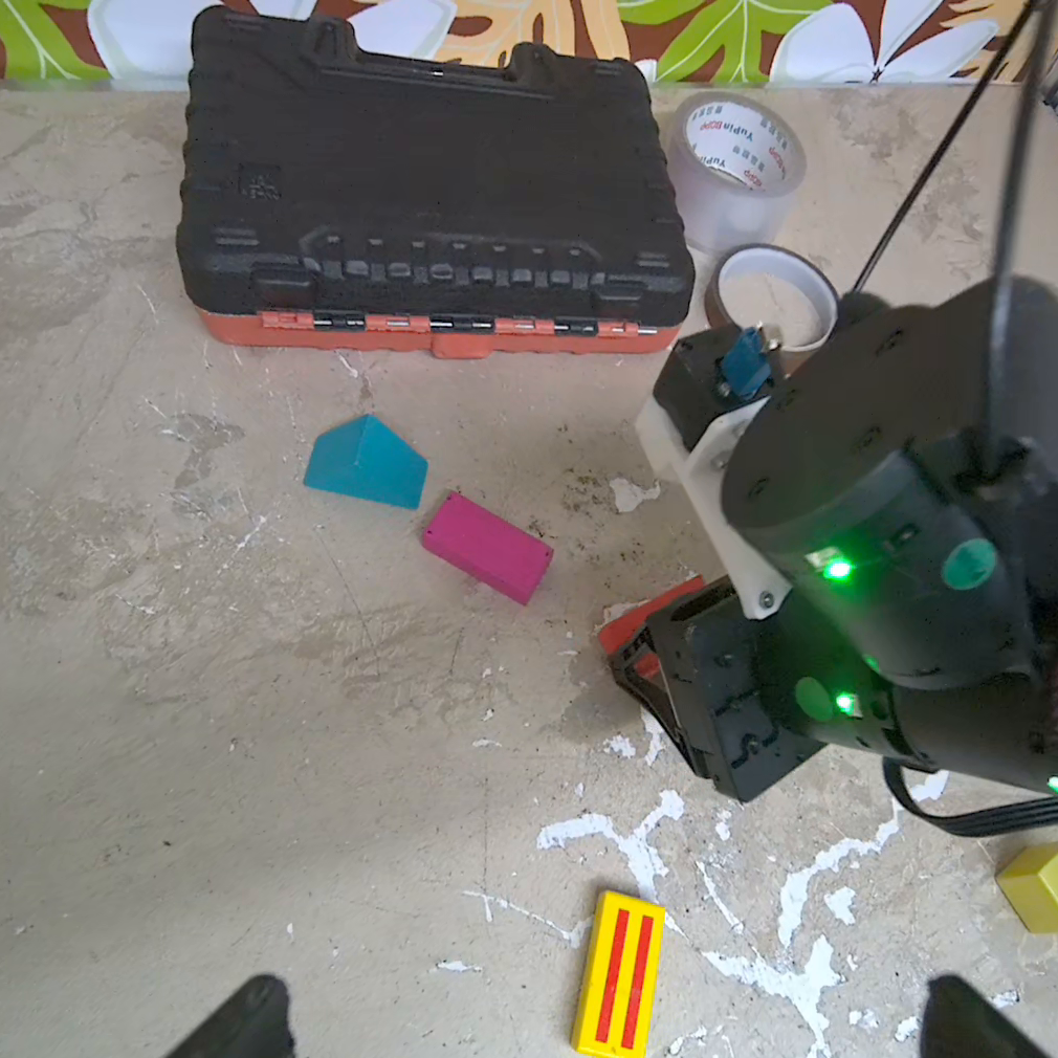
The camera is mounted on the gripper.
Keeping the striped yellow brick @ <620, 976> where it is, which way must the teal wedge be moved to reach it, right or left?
Right.
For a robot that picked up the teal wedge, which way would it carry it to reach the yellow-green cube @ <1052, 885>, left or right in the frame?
Right.
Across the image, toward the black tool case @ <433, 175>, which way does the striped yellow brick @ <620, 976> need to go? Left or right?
Left.
